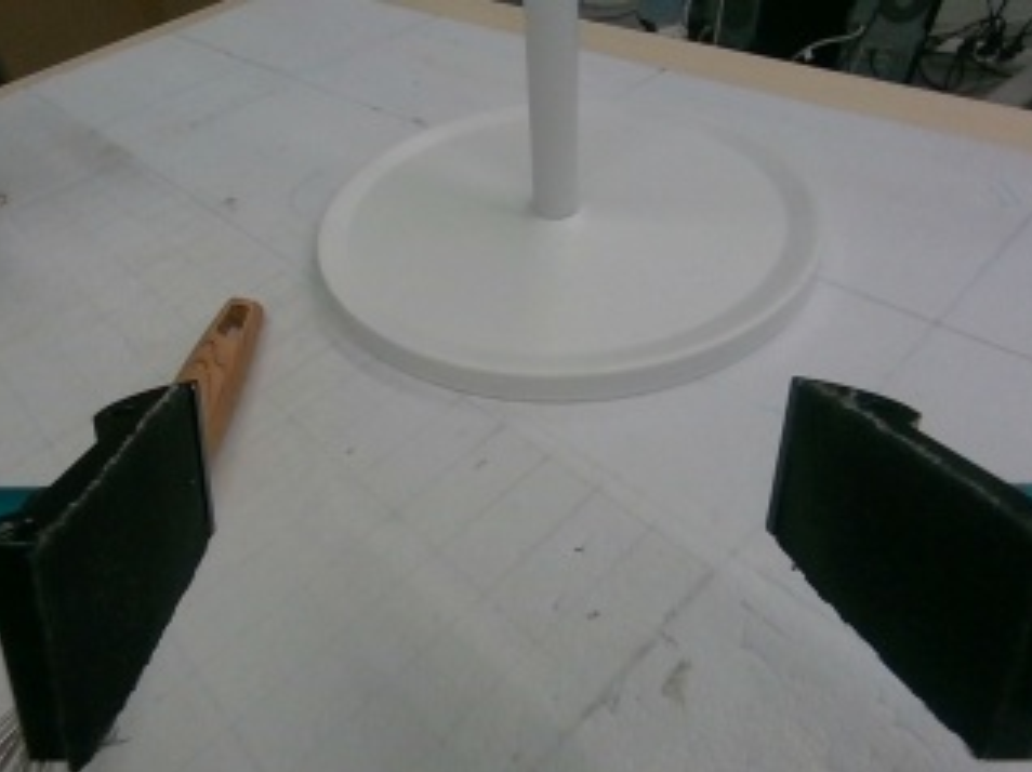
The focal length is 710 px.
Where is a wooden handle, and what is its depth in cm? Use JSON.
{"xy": [222, 355], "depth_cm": 25.7}
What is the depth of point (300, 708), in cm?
17.3
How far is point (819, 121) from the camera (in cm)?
33.8
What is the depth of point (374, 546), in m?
0.203
